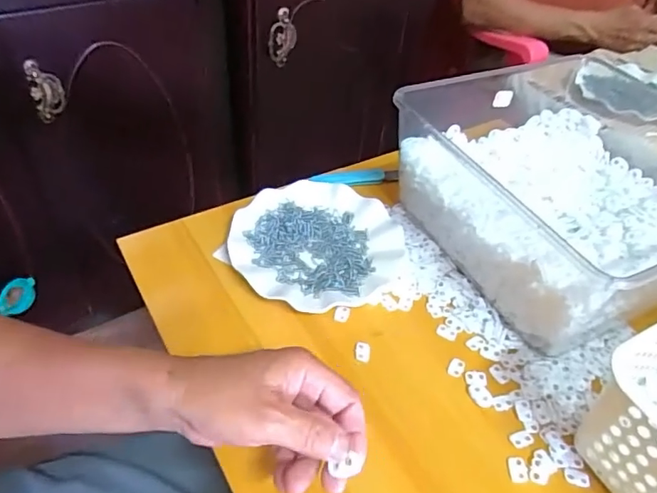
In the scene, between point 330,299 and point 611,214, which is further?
point 611,214

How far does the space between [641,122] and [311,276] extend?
61.1 centimetres

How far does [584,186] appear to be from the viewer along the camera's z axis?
1.984ft

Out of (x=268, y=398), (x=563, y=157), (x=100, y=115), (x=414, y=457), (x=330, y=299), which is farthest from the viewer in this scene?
(x=100, y=115)

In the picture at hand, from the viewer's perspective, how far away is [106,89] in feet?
2.439

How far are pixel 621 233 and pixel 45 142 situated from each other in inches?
30.02

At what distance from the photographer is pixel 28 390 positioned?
32.0 centimetres

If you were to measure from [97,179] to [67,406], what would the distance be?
22.21 inches

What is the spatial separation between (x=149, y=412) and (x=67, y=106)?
57.5cm

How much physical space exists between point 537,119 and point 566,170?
83 mm

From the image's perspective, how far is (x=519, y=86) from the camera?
885 millimetres

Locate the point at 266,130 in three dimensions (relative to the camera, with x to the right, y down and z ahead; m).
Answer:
(-0.122, -0.227, 0.985)

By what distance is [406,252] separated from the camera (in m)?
0.543

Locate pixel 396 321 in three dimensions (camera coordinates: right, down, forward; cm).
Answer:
(6.7, 7.4, 49.8)

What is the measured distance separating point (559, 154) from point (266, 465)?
0.505m

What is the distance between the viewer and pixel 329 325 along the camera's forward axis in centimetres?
49.1

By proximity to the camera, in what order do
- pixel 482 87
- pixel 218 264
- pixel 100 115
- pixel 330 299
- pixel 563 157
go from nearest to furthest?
pixel 330 299 < pixel 218 264 < pixel 563 157 < pixel 100 115 < pixel 482 87

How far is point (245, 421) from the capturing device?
297 millimetres

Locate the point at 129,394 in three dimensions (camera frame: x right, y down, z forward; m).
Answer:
(-0.126, 0.094, 0.317)

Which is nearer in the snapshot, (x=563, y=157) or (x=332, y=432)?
(x=332, y=432)

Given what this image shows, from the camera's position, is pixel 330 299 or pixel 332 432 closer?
pixel 332 432

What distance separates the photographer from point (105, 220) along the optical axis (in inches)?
32.82

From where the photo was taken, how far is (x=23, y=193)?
739mm
